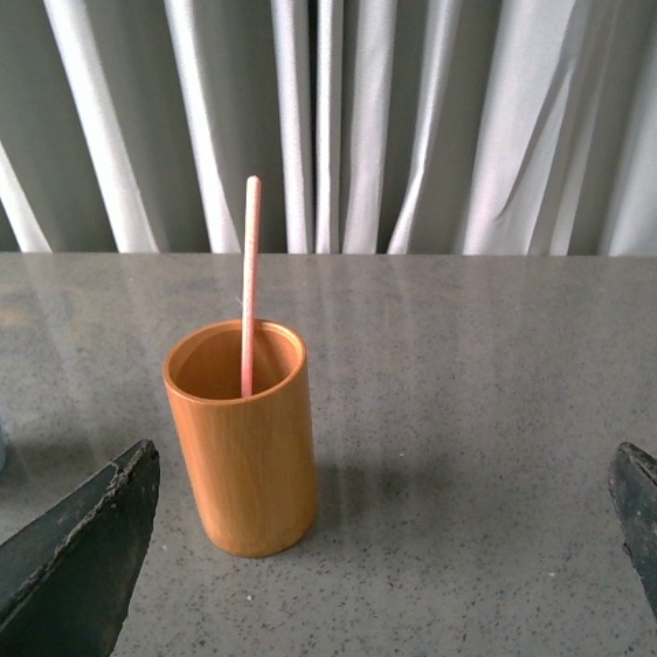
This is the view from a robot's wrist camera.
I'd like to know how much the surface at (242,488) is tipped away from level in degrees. 90
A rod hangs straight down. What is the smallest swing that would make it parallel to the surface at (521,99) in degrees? 3
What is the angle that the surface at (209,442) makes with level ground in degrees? 89
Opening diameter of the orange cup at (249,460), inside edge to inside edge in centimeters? 7.6
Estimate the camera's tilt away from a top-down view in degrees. 57
